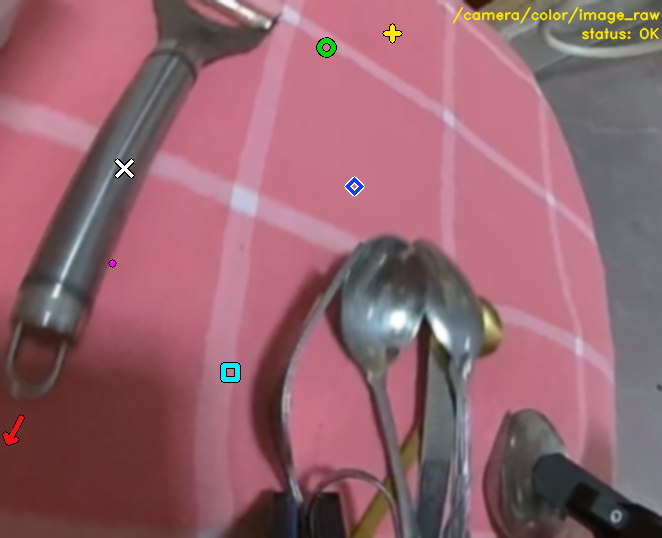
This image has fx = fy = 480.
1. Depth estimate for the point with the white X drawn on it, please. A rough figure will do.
0.11 metres.
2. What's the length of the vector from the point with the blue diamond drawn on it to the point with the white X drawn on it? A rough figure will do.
0.09 metres.
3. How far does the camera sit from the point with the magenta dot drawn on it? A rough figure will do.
0.12 metres.
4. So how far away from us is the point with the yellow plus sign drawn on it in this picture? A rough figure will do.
0.24 metres.
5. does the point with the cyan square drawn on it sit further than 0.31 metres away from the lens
No.
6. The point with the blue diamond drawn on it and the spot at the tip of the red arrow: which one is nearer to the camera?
The spot at the tip of the red arrow.
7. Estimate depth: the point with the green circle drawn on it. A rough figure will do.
0.20 metres.
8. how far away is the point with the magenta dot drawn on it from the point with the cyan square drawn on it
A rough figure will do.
0.04 metres.
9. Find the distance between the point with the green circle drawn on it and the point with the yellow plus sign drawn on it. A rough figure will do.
0.06 metres.
